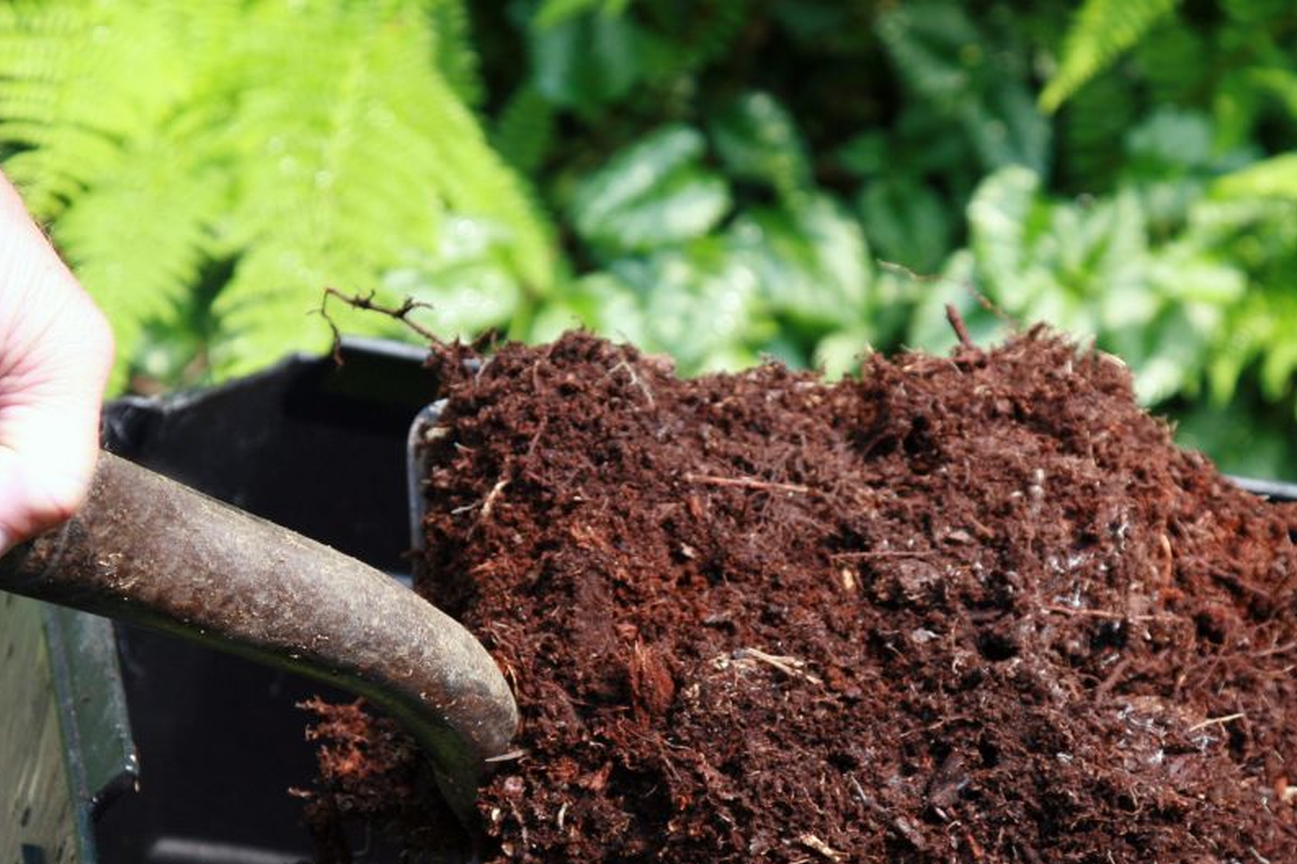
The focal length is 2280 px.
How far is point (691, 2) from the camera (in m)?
1.02
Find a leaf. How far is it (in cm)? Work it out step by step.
Location: (650, 195)
Edge pixels: (577, 226), (709, 170)
Apparent span = sqrt((709 - 577)^2 + (226 - 170)^2) = 143 px
True span: about 6.0 cm
Depth = focal length * true span / apparent span = 2280 * 6.0 / 143 = 95.7 cm
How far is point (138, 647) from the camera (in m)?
0.72
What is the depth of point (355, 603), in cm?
51.4
